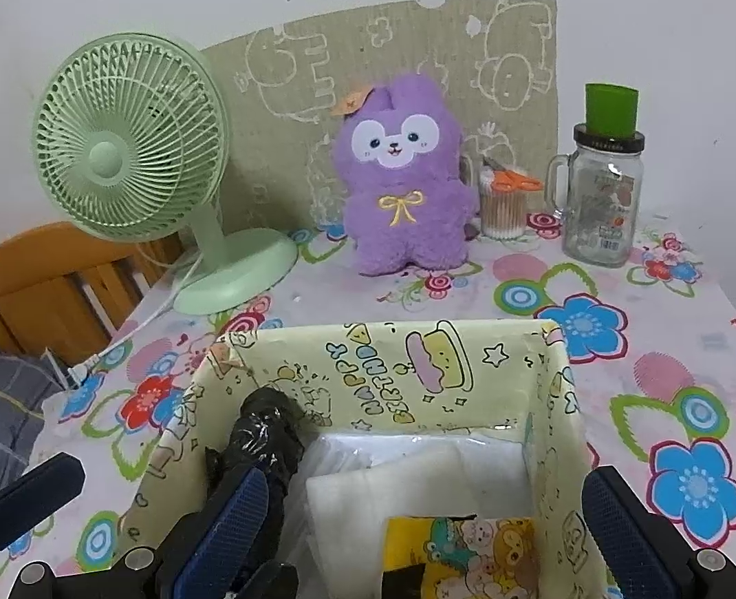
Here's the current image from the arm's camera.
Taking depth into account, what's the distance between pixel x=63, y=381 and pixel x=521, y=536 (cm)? Around 102.6 cm, point to point.
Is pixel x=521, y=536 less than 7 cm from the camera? No.
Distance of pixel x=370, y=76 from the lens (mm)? Looks like 461 mm.
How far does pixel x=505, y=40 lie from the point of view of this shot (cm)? Approximately 40.4 cm.
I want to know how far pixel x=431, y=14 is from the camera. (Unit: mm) 404 mm, roughly.
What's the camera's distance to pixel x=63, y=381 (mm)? Approximately 803 mm.
